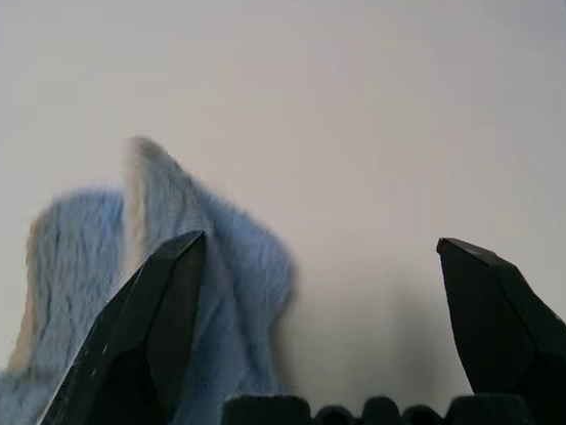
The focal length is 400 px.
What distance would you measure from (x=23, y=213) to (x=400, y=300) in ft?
0.544

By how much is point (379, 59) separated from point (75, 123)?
0.176 meters

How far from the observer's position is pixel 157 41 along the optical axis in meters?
0.240

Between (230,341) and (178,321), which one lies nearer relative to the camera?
(178,321)

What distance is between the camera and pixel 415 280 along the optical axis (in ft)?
0.563

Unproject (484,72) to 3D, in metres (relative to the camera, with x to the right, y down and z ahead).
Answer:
(0.126, -0.088, 0.249)

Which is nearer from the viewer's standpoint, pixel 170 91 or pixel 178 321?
pixel 178 321

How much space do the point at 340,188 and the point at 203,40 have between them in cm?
12.9

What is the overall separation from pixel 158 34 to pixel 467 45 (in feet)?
0.646

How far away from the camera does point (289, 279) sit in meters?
0.168

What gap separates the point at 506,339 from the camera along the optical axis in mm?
83

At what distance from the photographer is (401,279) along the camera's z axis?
0.562 feet

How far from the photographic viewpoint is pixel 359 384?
0.148m

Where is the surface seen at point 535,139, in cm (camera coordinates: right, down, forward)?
(14.2, -4.1, 22.1)

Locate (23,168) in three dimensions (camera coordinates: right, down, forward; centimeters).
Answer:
(-12.0, -2.0, 18.8)

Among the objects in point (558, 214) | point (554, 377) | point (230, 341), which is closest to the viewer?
point (554, 377)

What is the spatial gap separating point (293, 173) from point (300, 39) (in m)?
0.104

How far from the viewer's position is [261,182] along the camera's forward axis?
19.3cm

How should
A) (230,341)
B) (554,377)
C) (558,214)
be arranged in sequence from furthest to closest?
(558,214) > (230,341) > (554,377)

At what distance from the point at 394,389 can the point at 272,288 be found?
0.195 feet

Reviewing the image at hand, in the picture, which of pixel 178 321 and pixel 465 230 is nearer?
pixel 178 321

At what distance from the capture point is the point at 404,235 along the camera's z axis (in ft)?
0.601

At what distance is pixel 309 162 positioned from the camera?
0.201m
